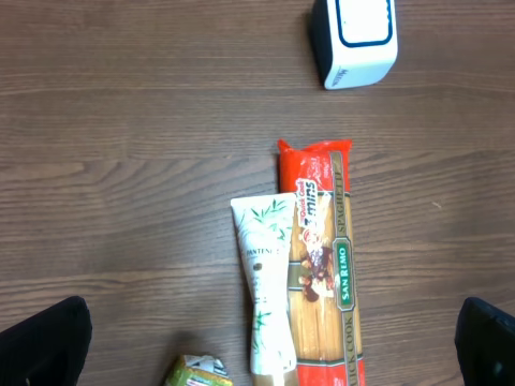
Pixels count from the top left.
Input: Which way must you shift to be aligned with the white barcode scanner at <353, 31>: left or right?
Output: right
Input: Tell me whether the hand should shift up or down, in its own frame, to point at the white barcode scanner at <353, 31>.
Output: up
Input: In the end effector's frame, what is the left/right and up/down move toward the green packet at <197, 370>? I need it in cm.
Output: left 6.6 cm / down 22.7 cm
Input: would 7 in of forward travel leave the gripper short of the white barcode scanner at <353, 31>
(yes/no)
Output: yes
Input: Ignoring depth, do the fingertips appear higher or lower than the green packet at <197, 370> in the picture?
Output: higher
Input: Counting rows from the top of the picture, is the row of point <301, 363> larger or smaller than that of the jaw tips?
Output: larger
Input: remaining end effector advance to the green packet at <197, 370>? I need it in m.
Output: 0.154 m
